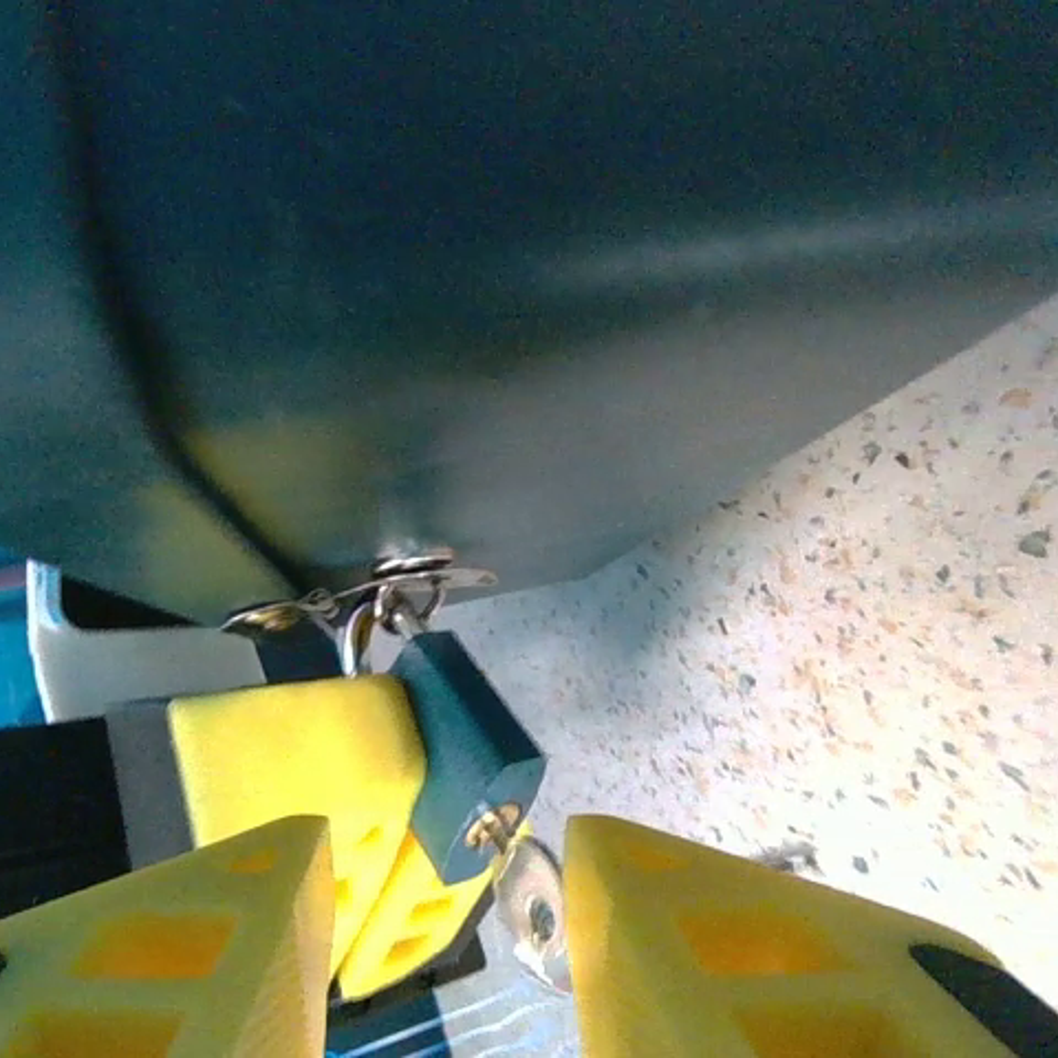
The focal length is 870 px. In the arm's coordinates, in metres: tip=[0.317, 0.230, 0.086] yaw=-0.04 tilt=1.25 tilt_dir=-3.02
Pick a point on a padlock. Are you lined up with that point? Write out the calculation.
Padlock: pixel (466, 750)
Spot straight below the gripper: (1000, 685)
Offset right in the image: about -0.015 m
Offset up in the image: about -0.003 m
Image right, in the arm's axes = (cos(yaw), sin(yaw)) = (cos(-0.04), sin(-0.04)) = (0.999, -0.040)
Image up, in the arm's axes = (-sin(yaw), cos(yaw)) = (0.040, 0.999)
Move = offset right * image right + offset up * image up = -0.015 * (0.999, -0.040) + (-0.003) * (0.040, 0.999) = (-0.015, -0.002) m
New position = tip + move = (0.317, 0.230) + (-0.015, -0.002) = (0.302, 0.228) m
Distance to move = sqrt((-0.015)^2 + (-0.002)^2) = 0.015 m
Lined up (within 0.02 m)? 0.015 < 0.02, so yes
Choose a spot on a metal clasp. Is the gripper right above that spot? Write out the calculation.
Metal clasp: pixel (389, 578)
Spot straight below the gripper: (1000, 685)
Offset right in the image: about -0.040 m
Offset up in the image: about 0.007 m
Image right, in the arm's axes = (cos(yaw), sin(yaw)) = (cos(-0.04), sin(-0.04)) = (0.999, -0.040)
Image up, in the arm's axes = (-sin(yaw), cos(yaw)) = (0.040, 0.999)
Move = offset right * image right + offset up * image up = -0.040 * (0.999, -0.040) + 0.007 * (0.040, 0.999) = (-0.040, 0.009) m
New position = tip + move = (0.317, 0.230) + (-0.040, 0.009) = (0.277, 0.239) m
Distance to move = sqrt((-0.040)^2 + 0.009^2) = 0.041 m
Lined up (within 0.02 m)? 0.041 >= 0.02, so no
